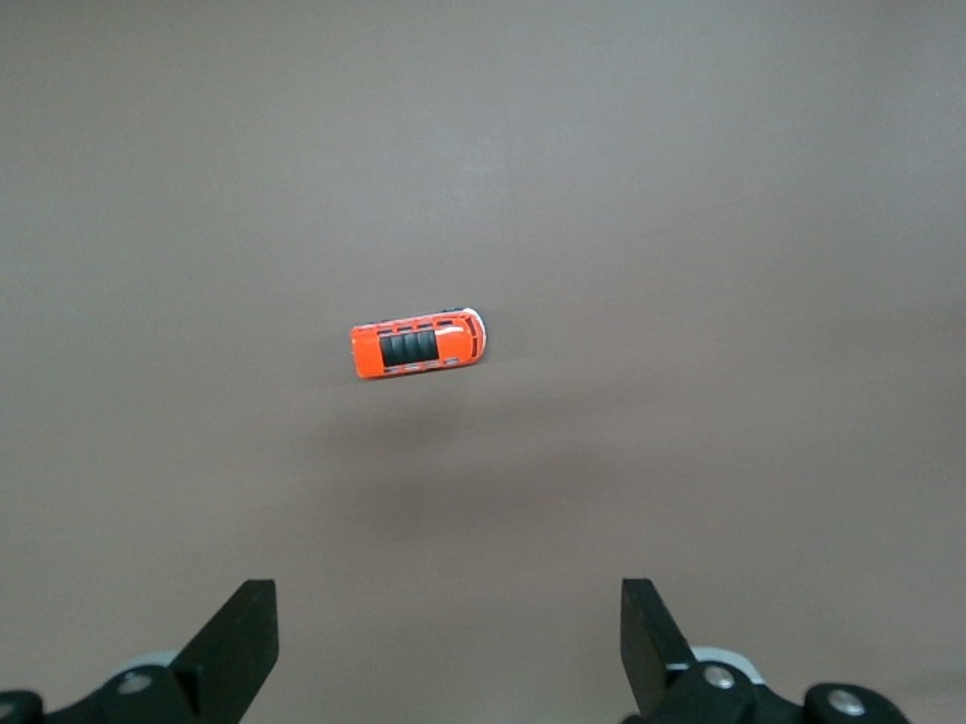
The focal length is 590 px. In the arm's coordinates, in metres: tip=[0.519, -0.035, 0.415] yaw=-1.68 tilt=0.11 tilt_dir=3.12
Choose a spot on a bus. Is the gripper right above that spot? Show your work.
Bus: pixel (420, 346)
Going straight down, the gripper lands at: (472, 355)
Offset right in the picture ≈ -0.046 m
Offset up in the picture ≈ 0.012 m
Picture right, in the arm's axes = (cos(yaw), sin(yaw)) = (cos(-1.68), sin(-1.68)) = (-0.109, -0.994)
Picture up, in the arm's axes = (-sin(yaw), cos(yaw)) = (0.994, -0.109)
Move = offset right · picture right + offset up · picture up = -0.046 · (-0.109, -0.994) + 0.012 · (0.994, -0.109) = (0.017, 0.044) m
New position = tip + move = (0.519, -0.035) + (0.017, 0.044) = (0.536, 0.009) m
Length of the move = √(0.017² + 0.044²) = 0.047 m
Lined up (within 0.02 m)? 0.047 ≥ 0.02, so no
